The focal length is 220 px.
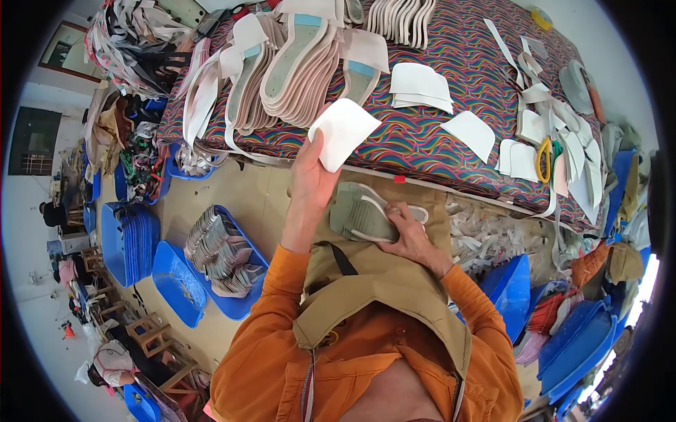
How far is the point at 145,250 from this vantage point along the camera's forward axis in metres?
1.21

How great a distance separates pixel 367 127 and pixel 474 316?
42.7 cm

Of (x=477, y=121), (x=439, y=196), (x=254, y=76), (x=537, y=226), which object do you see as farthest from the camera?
(x=537, y=226)

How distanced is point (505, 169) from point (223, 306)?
1.45 meters

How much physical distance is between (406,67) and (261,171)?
95.5cm

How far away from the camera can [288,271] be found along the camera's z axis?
14.28 inches

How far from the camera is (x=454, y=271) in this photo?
39.2cm

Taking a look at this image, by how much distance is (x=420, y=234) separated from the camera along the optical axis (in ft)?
1.38

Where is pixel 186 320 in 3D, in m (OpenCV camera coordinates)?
(-1.154, 0.871, 1.204)

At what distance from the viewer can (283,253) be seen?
0.36m

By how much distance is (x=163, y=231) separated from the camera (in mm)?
1407

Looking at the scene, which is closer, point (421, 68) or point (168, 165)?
point (421, 68)

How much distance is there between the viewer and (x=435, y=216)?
496 mm

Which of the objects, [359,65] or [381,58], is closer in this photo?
[381,58]

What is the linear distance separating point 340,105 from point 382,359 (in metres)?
0.32

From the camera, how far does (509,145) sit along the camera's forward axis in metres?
0.34

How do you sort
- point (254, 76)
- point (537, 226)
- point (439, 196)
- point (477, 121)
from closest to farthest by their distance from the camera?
point (254, 76) < point (477, 121) < point (439, 196) < point (537, 226)

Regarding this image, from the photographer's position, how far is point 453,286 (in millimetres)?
379

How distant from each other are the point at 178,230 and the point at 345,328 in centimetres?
168.6

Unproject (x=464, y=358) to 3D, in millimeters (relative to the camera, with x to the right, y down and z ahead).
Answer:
(147, 172, 168)

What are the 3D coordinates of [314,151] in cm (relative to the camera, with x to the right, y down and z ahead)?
(-3.1, -8.1, 30.3)

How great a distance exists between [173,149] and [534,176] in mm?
1786
